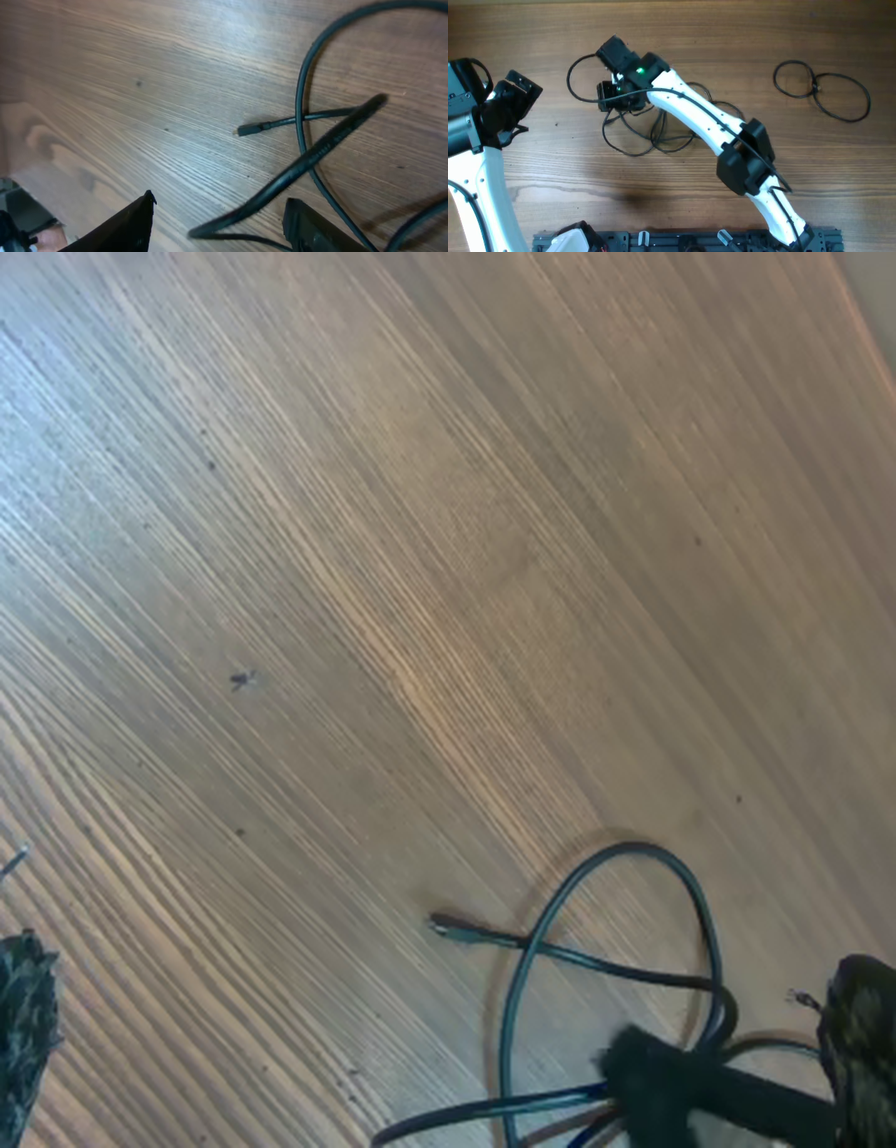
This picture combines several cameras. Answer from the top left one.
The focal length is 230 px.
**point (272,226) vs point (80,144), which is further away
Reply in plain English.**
It would be point (80,144).

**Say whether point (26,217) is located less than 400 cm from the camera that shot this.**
Yes

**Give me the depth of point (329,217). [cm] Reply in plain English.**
I'd estimate 19.7 cm.

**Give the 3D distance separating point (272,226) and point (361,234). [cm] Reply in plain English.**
Best guess: 7.8 cm.

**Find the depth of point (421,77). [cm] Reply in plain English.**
Roughly 14.7 cm from the viewpoint.

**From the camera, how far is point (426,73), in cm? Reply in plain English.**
It's roughly 14.5 cm from the lens.

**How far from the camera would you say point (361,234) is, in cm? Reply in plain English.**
Depth: 18.2 cm.

